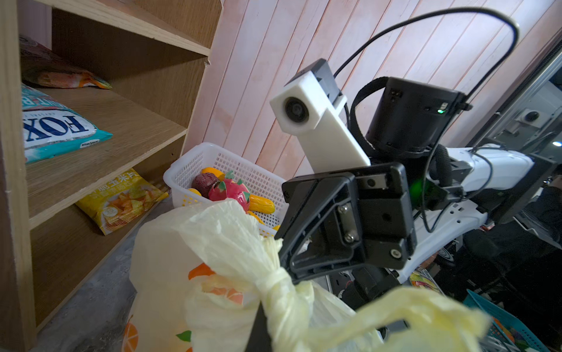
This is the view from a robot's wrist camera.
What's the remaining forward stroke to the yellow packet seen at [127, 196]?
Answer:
26.7 centimetres ahead.
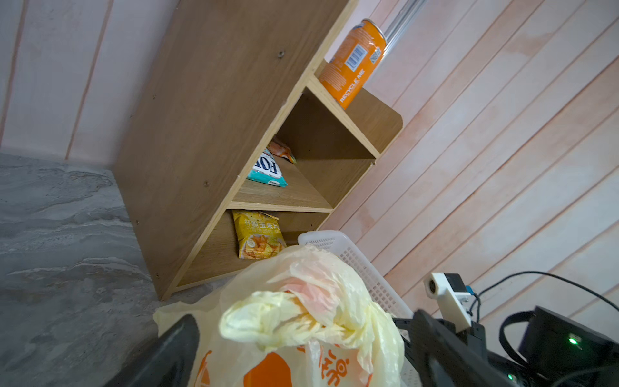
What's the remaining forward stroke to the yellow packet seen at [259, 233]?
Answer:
33.9 centimetres ahead.
